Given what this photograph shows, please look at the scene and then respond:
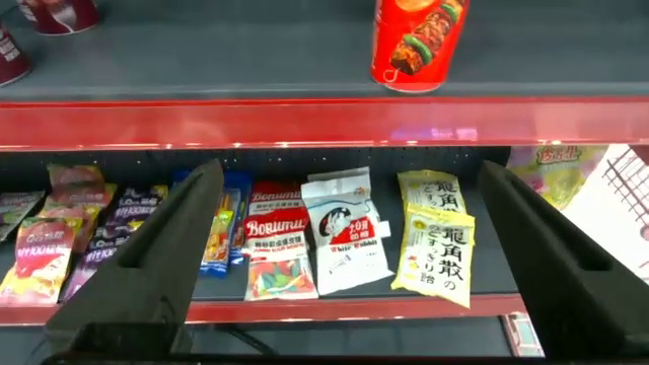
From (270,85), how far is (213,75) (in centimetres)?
5.6

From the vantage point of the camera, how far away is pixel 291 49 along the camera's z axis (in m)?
0.327

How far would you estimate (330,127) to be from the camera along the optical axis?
0.912ft

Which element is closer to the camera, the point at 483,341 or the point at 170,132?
the point at 170,132

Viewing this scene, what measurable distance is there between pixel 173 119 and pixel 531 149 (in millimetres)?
641

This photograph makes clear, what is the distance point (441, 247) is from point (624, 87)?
0.404 m

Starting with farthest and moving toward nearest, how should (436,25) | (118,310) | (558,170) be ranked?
1. (558,170)
2. (436,25)
3. (118,310)

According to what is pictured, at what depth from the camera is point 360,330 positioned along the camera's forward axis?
3.010 ft

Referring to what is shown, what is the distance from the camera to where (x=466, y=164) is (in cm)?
75.4

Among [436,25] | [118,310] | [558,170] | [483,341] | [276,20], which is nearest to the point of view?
[118,310]

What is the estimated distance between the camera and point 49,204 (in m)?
0.707

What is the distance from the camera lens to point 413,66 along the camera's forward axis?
0.256m

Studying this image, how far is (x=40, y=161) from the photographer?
2.422 feet

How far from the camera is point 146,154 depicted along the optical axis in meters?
0.719

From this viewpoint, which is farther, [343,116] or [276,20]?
[276,20]

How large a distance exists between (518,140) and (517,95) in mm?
39

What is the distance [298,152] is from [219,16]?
367 mm

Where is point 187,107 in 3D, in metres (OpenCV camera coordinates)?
(-0.110, -0.061, 0.270)

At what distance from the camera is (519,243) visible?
9.5 centimetres

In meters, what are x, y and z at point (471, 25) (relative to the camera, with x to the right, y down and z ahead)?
(0.160, -0.172, 0.363)

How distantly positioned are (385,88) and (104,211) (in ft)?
2.249

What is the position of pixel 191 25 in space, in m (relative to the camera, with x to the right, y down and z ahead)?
(-0.147, -0.176, 0.371)

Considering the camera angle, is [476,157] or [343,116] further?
[476,157]
